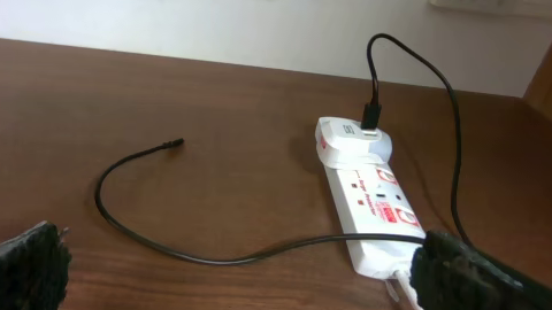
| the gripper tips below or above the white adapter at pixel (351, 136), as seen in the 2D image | below |
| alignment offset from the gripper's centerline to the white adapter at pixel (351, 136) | right: 10 cm and down: 11 cm |
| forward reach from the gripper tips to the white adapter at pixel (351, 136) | 25 cm |
